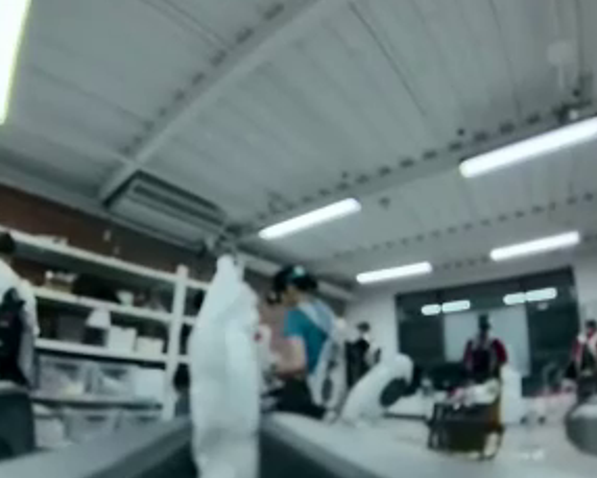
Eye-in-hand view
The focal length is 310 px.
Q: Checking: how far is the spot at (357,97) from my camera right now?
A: 2.24 metres
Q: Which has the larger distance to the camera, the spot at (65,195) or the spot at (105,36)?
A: The spot at (65,195)
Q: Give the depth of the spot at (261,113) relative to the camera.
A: 2.37 metres
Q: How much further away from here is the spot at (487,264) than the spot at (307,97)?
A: 3.28 metres
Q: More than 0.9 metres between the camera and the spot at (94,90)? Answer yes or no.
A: Yes
